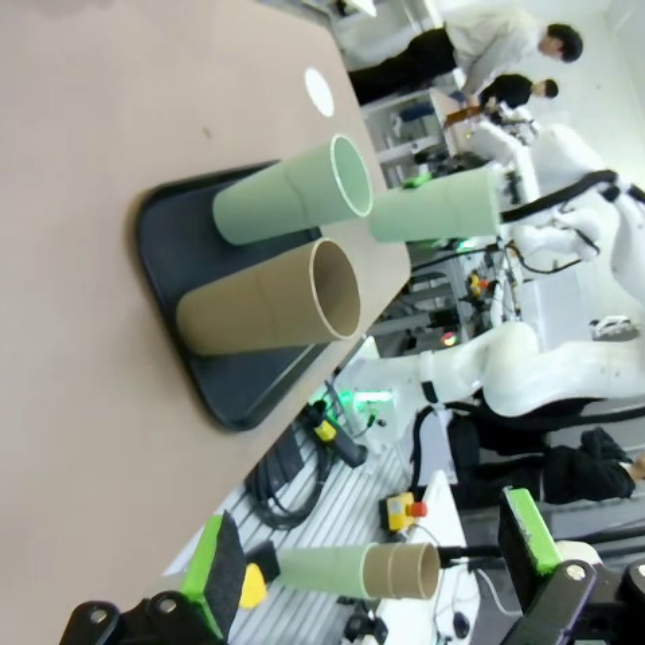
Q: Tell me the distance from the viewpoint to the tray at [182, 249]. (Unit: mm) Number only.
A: 436
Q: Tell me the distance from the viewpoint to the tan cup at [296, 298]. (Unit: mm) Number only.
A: 357
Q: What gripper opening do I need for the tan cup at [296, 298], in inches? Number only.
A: 2.7
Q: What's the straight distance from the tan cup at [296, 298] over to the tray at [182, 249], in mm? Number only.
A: 156
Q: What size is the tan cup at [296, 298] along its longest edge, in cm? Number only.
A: 16.4
